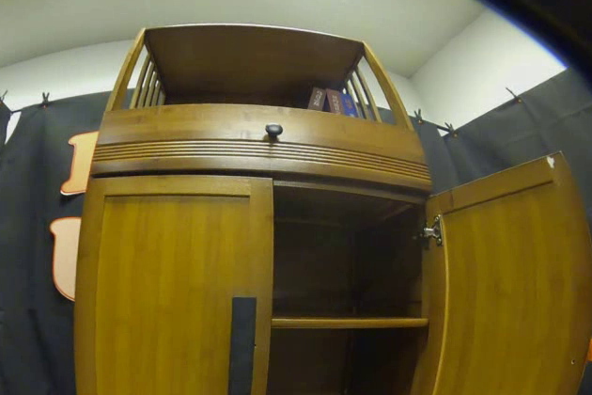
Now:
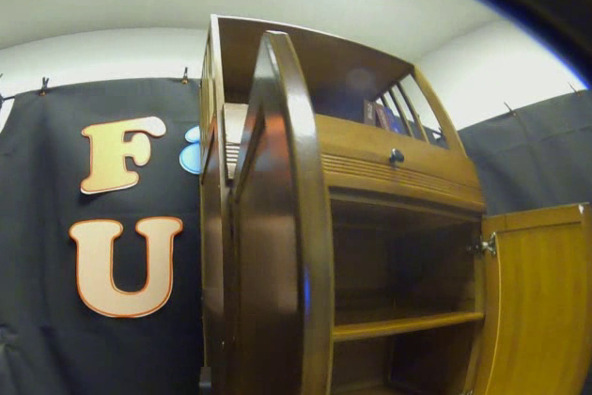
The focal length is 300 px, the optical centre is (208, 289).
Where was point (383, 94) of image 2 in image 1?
[346, 82]
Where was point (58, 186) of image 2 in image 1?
[47, 188]
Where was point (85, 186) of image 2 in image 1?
[64, 188]
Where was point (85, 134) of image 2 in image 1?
[70, 143]
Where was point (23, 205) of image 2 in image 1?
[19, 205]
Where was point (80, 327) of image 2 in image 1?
[54, 311]
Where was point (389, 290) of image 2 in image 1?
[350, 293]
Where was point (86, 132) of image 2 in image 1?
[72, 141]
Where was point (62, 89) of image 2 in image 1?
[60, 102]
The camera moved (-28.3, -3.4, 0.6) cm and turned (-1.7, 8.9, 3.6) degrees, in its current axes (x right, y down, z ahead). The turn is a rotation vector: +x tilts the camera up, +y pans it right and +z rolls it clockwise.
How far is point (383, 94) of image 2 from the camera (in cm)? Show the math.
Match in image 1: (346, 82)
Lens distortion: too large to triangulate
Estimated depth: about 61.8 cm
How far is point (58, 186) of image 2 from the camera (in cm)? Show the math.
Match in image 1: (47, 188)
Lens distortion: too large to triangulate
Estimated depth: about 81.1 cm
